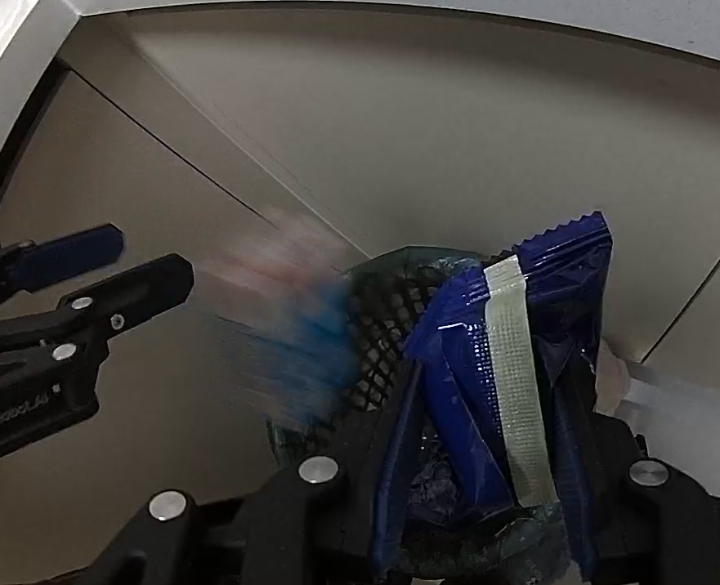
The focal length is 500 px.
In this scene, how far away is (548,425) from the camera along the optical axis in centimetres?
10.0

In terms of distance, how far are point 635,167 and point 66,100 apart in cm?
38.0

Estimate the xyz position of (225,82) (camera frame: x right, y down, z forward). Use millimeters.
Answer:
(-103, -145, 331)

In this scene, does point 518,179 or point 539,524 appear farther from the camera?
point 539,524

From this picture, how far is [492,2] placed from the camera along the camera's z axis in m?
0.120

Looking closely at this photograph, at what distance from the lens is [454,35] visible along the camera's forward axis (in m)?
0.176

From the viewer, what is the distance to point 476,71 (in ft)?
0.631

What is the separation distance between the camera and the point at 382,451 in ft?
0.287

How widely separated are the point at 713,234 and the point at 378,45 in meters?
0.197

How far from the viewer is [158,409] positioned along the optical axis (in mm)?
501

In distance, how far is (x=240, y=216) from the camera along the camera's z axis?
0.521m

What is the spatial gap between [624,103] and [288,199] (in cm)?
45.5

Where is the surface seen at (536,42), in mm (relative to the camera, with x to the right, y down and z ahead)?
(59, -89, 154)

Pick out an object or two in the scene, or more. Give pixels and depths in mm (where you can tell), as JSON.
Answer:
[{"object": "crumpled blue snack wrapper", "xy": [510, 326], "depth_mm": 100}, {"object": "bin", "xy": [387, 308], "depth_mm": 500}, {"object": "carton", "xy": [297, 308]}]

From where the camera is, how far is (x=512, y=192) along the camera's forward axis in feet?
0.963

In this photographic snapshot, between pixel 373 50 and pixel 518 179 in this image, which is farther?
pixel 518 179

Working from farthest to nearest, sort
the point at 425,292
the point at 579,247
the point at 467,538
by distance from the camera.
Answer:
the point at 425,292 → the point at 467,538 → the point at 579,247

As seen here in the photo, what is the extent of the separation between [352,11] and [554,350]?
0.537 ft
